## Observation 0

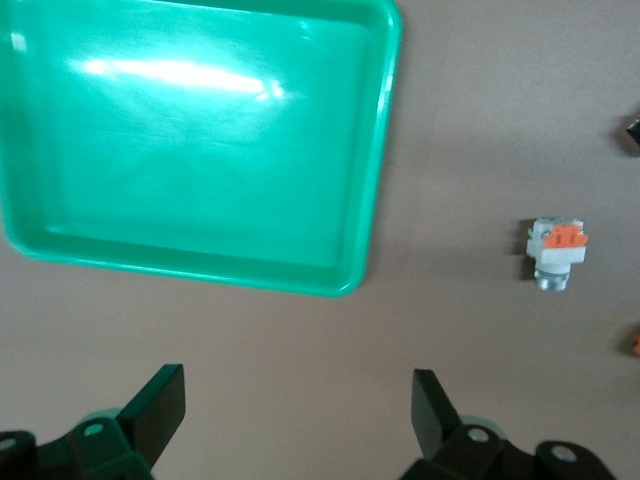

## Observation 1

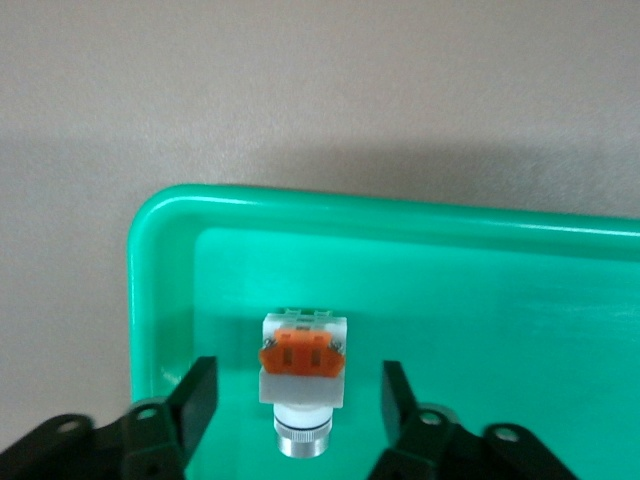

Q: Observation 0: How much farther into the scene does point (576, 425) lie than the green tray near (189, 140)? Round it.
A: 0.08 meters
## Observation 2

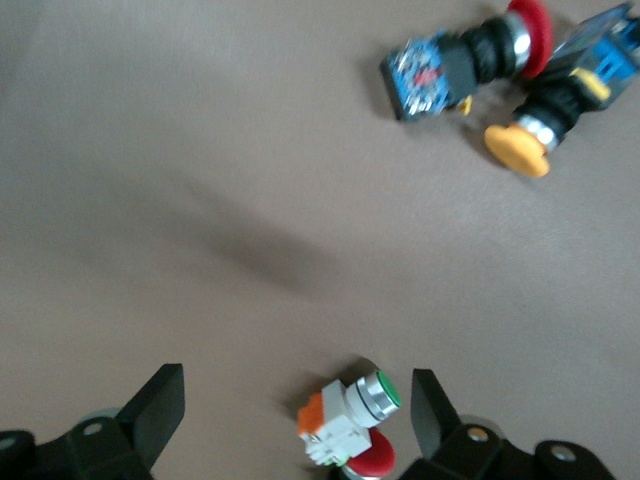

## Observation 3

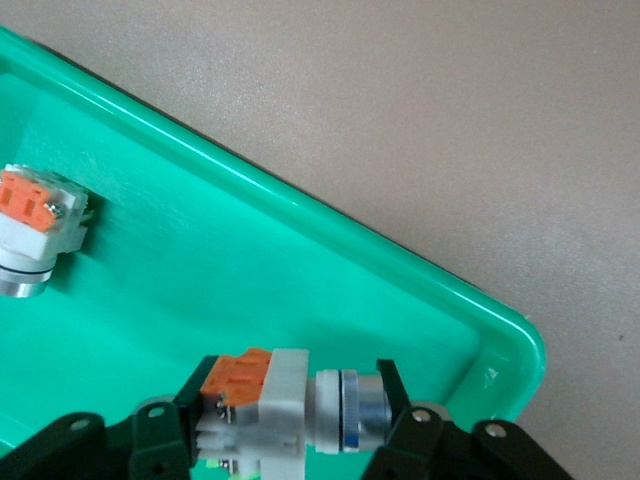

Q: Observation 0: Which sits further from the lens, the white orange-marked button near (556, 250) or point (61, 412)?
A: point (61, 412)
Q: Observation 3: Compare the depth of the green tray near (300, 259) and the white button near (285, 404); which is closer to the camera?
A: the white button
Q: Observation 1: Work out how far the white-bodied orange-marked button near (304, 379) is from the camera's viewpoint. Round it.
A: 0.16 meters
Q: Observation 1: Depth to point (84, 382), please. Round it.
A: 0.20 meters
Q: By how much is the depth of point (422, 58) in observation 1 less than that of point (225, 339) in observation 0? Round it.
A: 0.24 meters
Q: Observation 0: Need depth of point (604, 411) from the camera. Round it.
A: 0.42 meters
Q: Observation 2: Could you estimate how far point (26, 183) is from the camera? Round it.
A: 0.22 meters
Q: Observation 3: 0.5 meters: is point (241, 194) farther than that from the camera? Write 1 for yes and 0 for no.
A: 0
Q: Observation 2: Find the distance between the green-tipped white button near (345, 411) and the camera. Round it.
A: 0.23 meters
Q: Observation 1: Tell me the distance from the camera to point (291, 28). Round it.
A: 0.17 meters
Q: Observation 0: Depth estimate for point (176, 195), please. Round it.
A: 0.36 meters
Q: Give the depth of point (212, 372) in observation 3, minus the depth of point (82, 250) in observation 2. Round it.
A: -0.09 meters
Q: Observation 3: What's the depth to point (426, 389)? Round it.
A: 0.21 meters
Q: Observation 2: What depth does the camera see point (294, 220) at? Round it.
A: 0.23 meters
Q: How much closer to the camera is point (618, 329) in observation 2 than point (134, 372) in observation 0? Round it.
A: 0.17 meters
